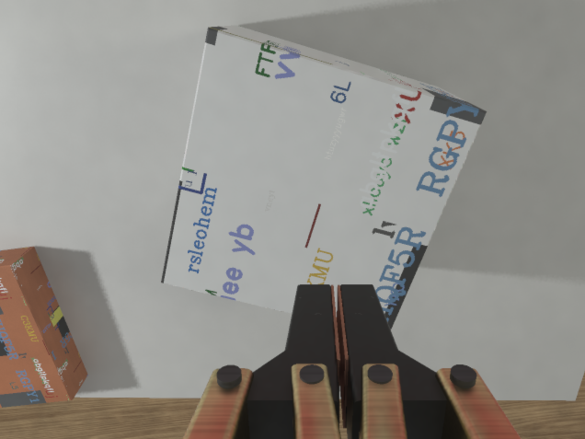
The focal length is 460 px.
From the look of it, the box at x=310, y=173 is 211 millimeters from the camera.
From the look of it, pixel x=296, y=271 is 232 millimeters from the camera.
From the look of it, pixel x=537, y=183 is 302 millimeters from the camera.
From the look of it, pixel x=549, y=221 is 312 millimeters from the camera.
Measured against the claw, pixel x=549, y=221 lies right.
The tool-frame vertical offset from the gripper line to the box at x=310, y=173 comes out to 8 millimeters up.
